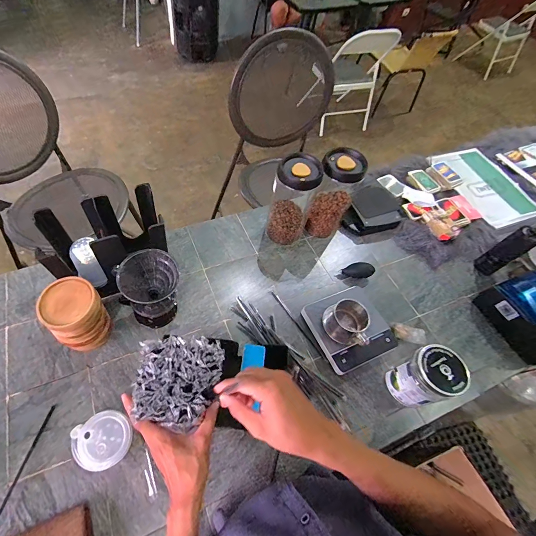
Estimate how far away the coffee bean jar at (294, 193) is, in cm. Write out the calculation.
Endpoints: (307, 153), (274, 243)
True span ≈ 23.4 cm
Span in pixels = sqrt((307 - 274)^2 + (243 - 153)^2) = 96 px
Focal length ≈ 310 px
Depth = focal length * true span / span in pixels = 310 * 23.4 / 96 = 75.6 cm
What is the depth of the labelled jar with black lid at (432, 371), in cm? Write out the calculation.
Endpoints: (384, 375), (471, 375)
True span ≈ 16.5 cm
Span in pixels = 471 - 384 = 87 px
Depth = focal length * true span / span in pixels = 310 * 16.5 / 87 = 58.8 cm
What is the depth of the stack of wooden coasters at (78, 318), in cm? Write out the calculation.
Endpoints: (48, 285), (103, 344)
True span ≈ 15.7 cm
Span in pixels = sqrt((103 - 48)^2 + (344 - 285)^2) = 81 px
Depth = focal length * true span / span in pixels = 310 * 15.7 / 81 = 60.1 cm
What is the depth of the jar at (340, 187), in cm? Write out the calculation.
Endpoints: (352, 148), (311, 236)
True span ≈ 24.5 cm
Span in pixels = sqrt((352 - 311)^2 + (236 - 148)^2) = 97 px
Depth = focal length * true span / span in pixels = 310 * 24.5 / 97 = 78.3 cm
